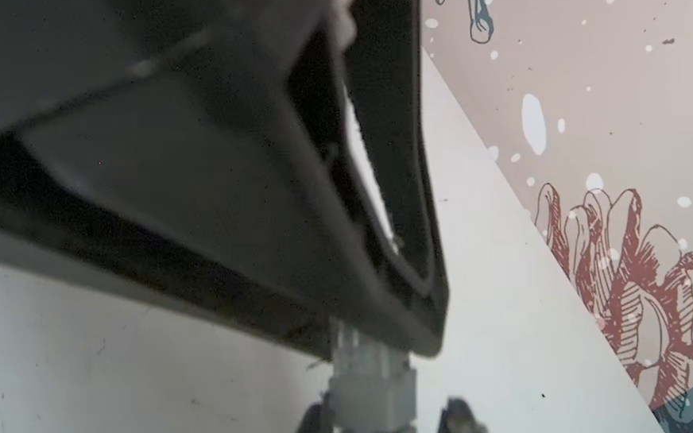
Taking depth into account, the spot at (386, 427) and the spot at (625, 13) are 566 mm apart.
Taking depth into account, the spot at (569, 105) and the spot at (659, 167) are 109 mm apart.
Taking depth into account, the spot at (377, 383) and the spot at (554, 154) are 540 mm apart.
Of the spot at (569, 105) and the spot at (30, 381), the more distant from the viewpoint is the spot at (569, 105).
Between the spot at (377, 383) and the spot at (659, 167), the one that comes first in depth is the spot at (377, 383).
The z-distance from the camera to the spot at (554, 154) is 575 mm.
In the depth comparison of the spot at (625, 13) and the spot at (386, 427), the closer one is the spot at (386, 427).
